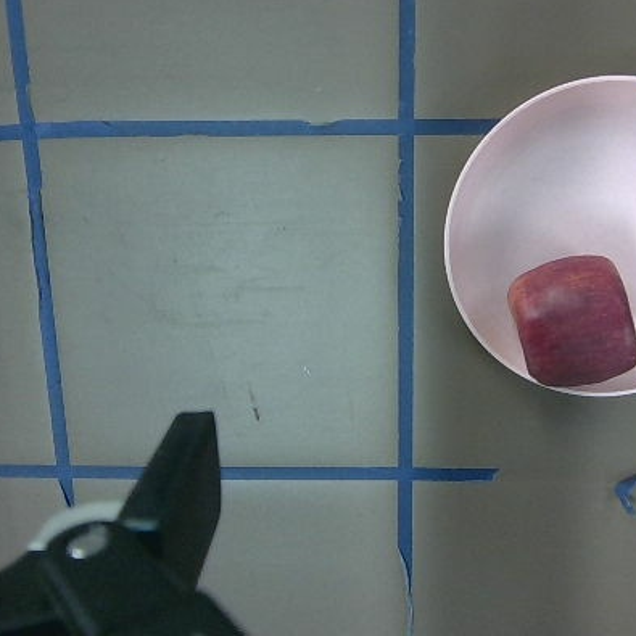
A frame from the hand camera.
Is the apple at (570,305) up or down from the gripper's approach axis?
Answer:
Down.
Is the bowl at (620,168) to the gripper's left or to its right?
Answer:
Right.
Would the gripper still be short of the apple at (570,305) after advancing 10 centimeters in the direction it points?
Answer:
Yes.
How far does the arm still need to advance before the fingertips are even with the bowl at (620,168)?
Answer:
About 32.1 centimeters.
